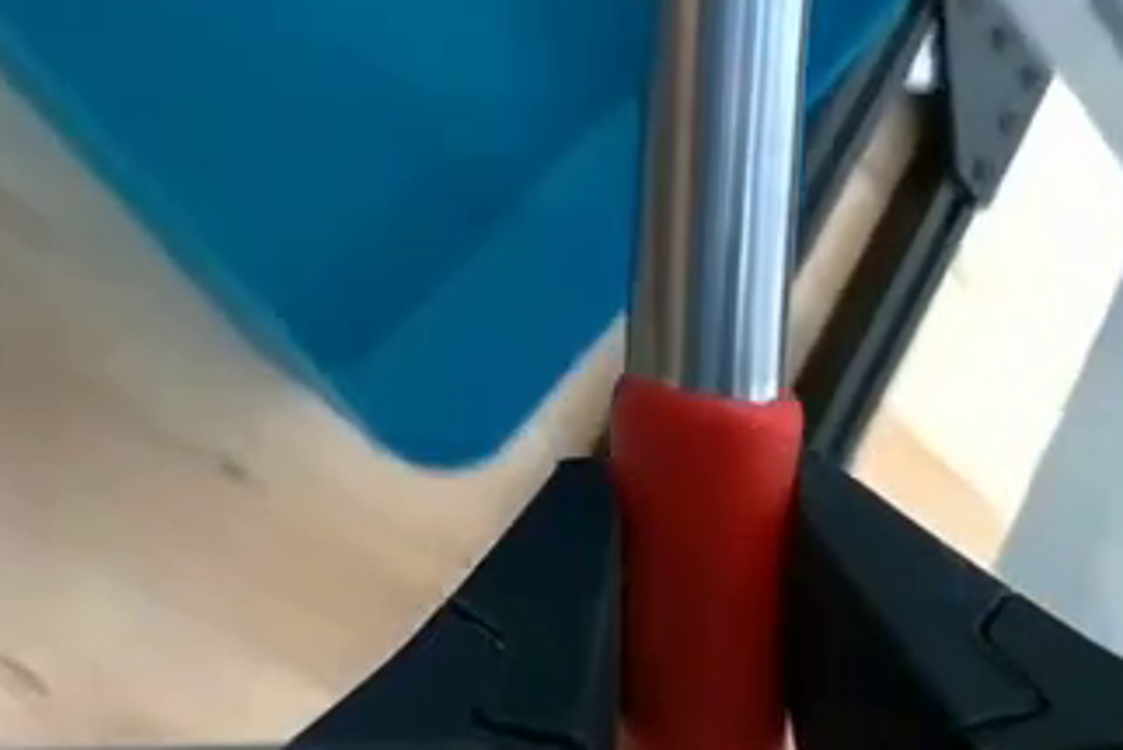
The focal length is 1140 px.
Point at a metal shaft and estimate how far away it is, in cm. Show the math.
Position in the image: (706, 329)
Edges: (656, 42), (799, 53)
Size in the image = sqrt((799 - 656)^2 + (53 - 42)^2) = 143 px
Physical size: about 1.2 cm
Distance from the camera = focal length * physical size / size in the image = 1140 * 1.2 / 143 = 9.6 cm
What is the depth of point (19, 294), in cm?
23.7
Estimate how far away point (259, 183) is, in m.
0.26
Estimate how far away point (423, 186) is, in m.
0.29
